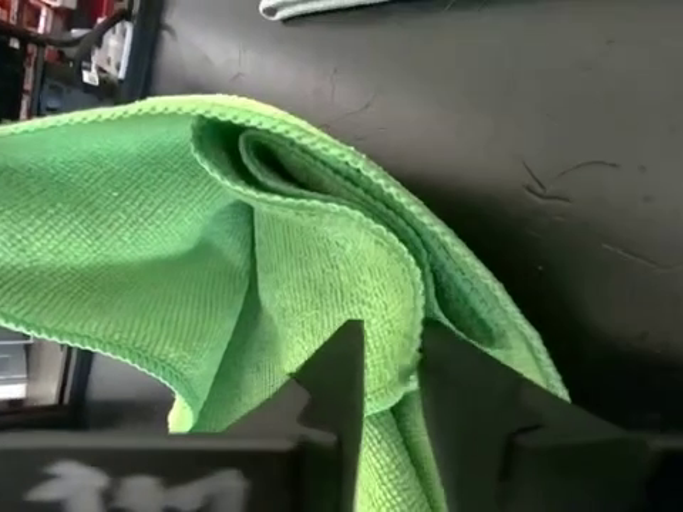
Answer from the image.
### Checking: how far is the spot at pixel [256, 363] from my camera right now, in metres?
Around 0.166 m

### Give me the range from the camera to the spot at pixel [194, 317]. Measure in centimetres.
Around 16.0 cm

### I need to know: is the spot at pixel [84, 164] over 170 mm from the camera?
No

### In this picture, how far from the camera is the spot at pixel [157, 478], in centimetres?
Around 3.5 cm

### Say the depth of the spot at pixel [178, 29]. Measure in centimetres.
Around 32.0 cm

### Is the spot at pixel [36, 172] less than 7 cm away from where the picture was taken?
No

